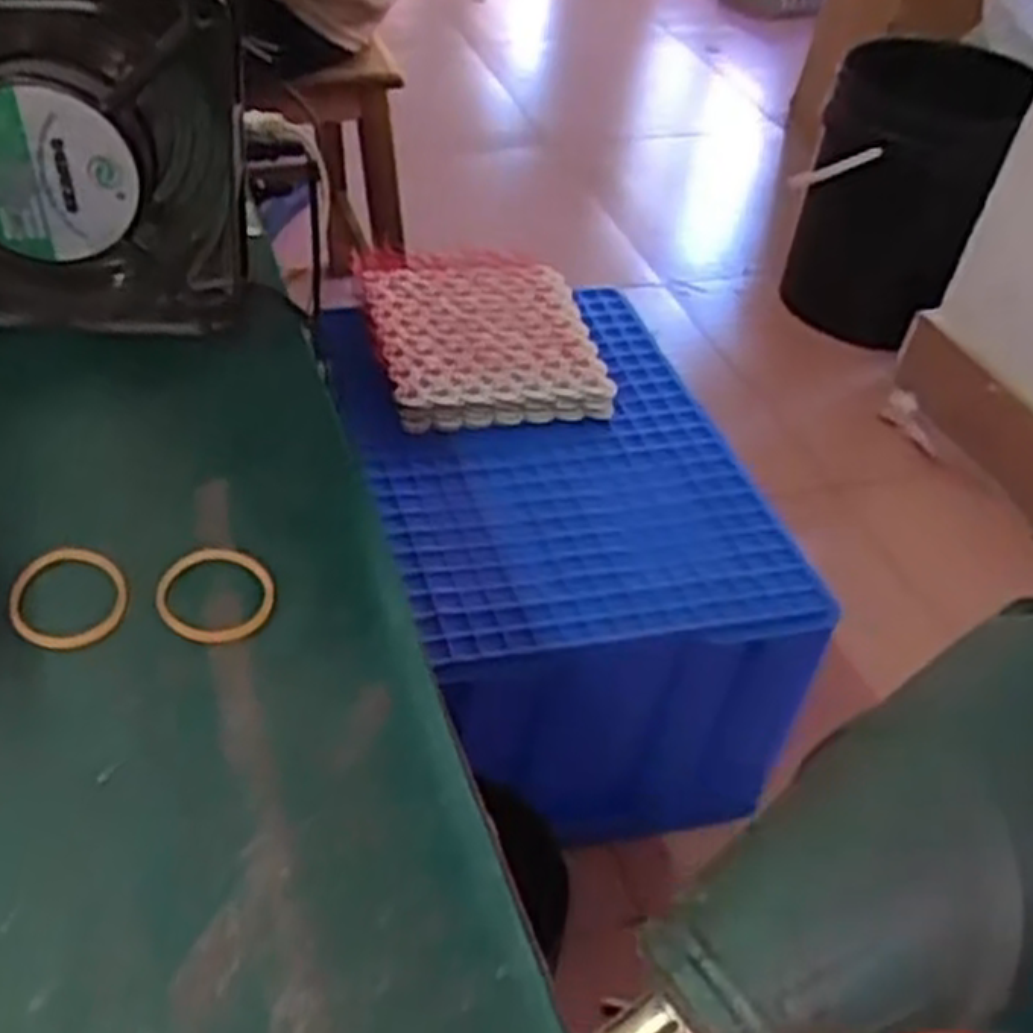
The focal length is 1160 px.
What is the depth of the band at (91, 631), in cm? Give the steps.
Edges: (8, 599), (129, 599)
Actual size: about 3.3 cm
Size in the image = 129 - 8 = 121 px
Depth = focal length * actual size / size in the image = 1160 * 3.3 / 121 = 31.6 cm
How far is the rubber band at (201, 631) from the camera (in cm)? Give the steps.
Edges: (155, 596), (277, 596)
Actual size: about 3.3 cm
Size in the image = 277 - 155 = 122 px
Depth = focal length * actual size / size in the image = 1160 * 3.3 / 122 = 31.4 cm
